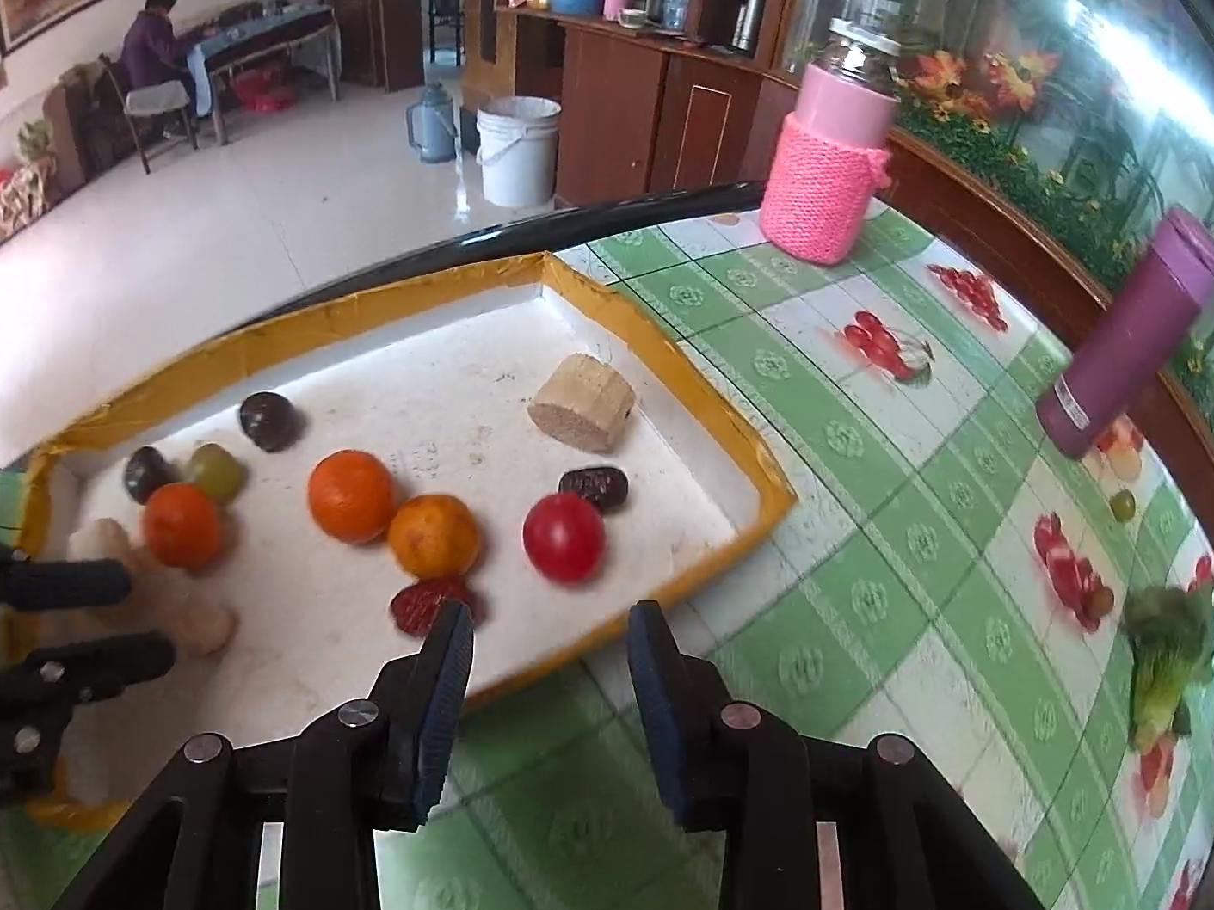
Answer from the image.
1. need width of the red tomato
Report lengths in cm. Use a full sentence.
The red tomato is roughly 2.9 cm across.
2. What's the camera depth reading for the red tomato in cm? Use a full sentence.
From the viewpoint of this photo, the red tomato is 17.8 cm away.
